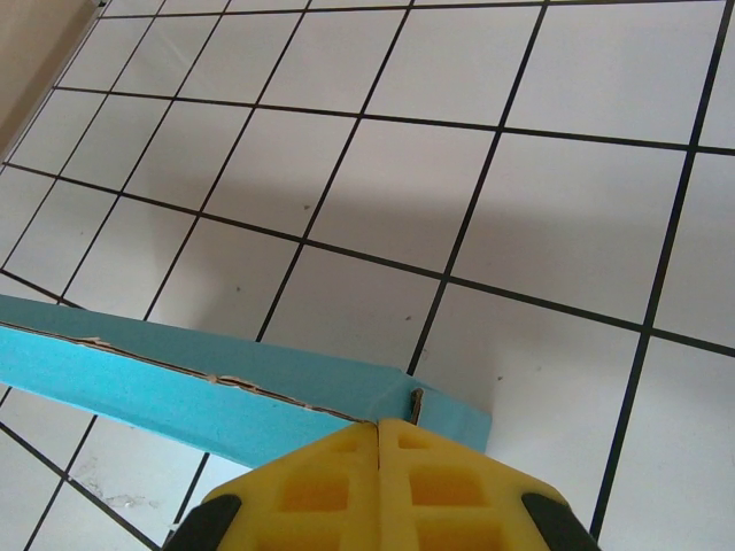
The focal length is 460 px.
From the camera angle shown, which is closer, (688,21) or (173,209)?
(688,21)

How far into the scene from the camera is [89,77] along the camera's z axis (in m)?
0.480

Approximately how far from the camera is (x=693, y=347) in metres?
0.199

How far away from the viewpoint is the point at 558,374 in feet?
0.704

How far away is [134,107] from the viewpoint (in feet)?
1.405

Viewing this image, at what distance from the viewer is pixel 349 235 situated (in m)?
0.287

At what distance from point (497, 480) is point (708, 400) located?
0.582ft

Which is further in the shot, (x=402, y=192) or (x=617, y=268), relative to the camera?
(x=402, y=192)

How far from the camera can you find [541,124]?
0.265 meters

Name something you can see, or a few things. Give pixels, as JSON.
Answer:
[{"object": "box", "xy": [172, 390]}]

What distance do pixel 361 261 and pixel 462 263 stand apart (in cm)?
6.2

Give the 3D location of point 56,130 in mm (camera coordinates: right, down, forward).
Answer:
(-322, -156, 466)

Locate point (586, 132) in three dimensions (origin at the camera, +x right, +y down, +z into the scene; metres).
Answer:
(0.123, -0.083, 0.253)

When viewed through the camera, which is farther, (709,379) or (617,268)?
(617,268)

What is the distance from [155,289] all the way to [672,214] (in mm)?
327

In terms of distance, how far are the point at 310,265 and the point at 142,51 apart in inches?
13.47

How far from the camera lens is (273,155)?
337 mm

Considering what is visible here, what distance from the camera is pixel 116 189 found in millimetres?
392
